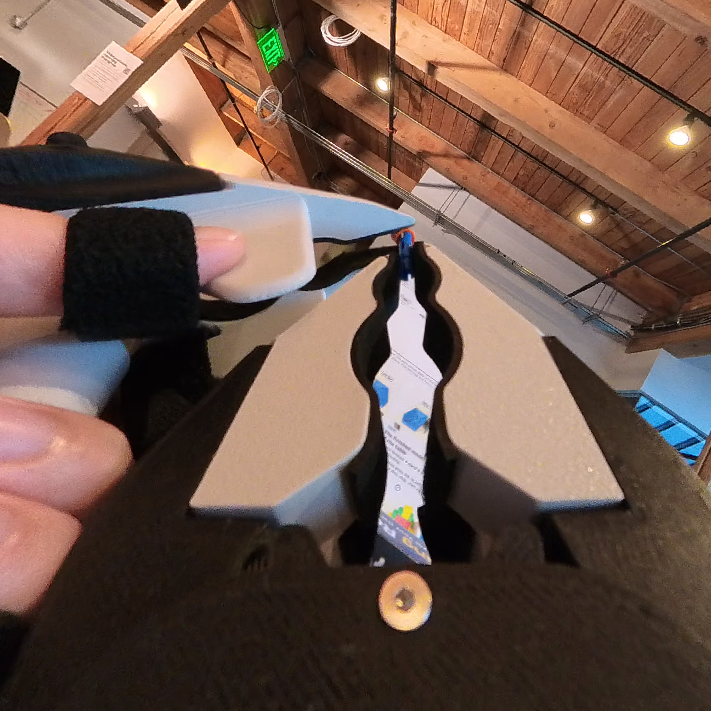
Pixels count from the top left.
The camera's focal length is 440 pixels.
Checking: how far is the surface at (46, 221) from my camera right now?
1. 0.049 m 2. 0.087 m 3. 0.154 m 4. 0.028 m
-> 2. 0.087 m
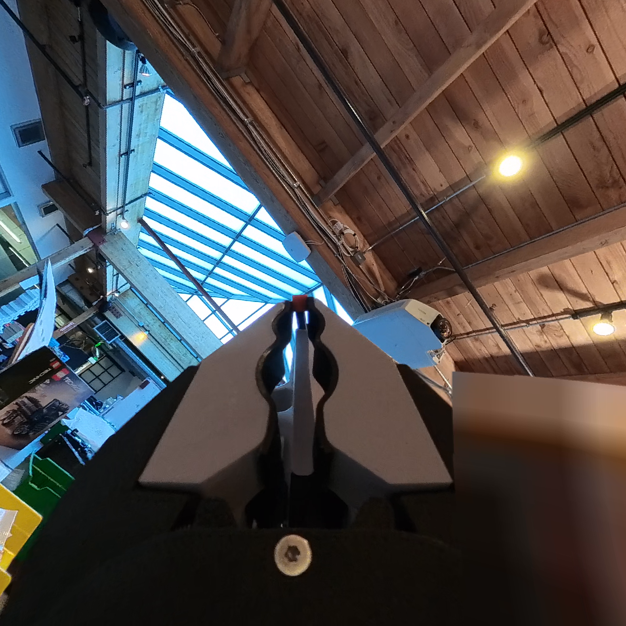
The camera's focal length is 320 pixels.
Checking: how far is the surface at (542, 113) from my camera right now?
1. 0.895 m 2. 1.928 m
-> 2. 1.928 m
